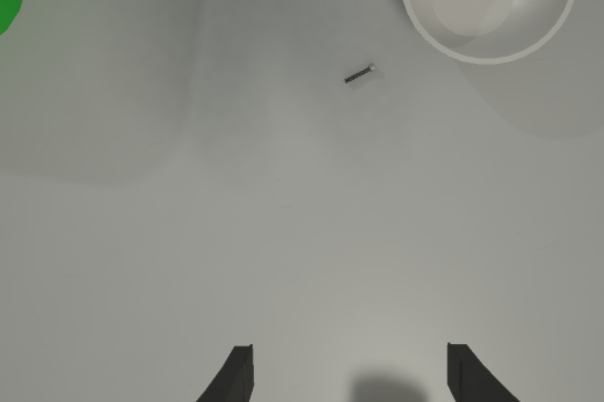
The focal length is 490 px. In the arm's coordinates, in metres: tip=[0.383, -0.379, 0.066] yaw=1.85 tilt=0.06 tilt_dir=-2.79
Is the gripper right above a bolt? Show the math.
Bolt: at (361, 73)
Going straight down, the gripper lands at: (341, 277)
Gap right in the image: about 0.014 m
Gap up in the image: about 0.122 m
Image right, in the arm's axes = (cos(yaw), sin(yaw)) = (cos(1.85), sin(1.85)) = (-0.276, 0.961)
Image up, in the arm's axes = (-sin(yaw), cos(yaw)) = (-0.961, -0.276)
Move = gap right * image right + gap up * image up = 0.014 * (-0.276, 0.961) + 0.122 * (-0.961, -0.276) = (-0.121, -0.020) m
Target = tip + move = (0.383, -0.379) + (-0.121, -0.020) = (0.262, -0.399) m
Length of the move = sqrt((-0.121)^2 + (-0.020)^2) = 0.123 m
Lined up (within 0.02 m)? 0.123 >= 0.02, so no
